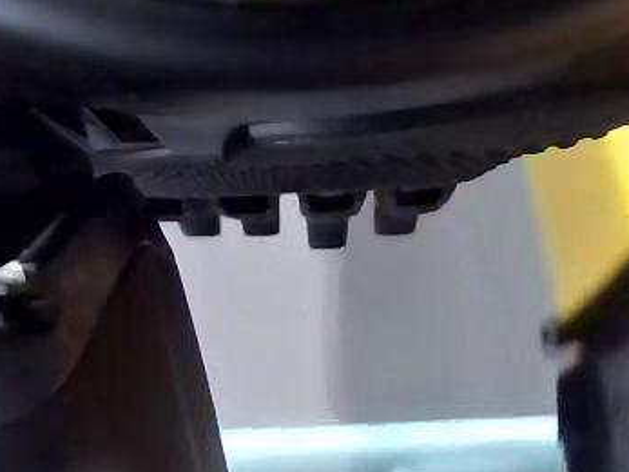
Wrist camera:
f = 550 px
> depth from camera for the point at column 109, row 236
Around 0.063 m
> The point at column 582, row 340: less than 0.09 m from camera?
No
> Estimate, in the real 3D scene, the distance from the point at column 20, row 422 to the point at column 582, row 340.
Around 0.134 m
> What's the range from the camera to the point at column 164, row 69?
Around 0.052 m
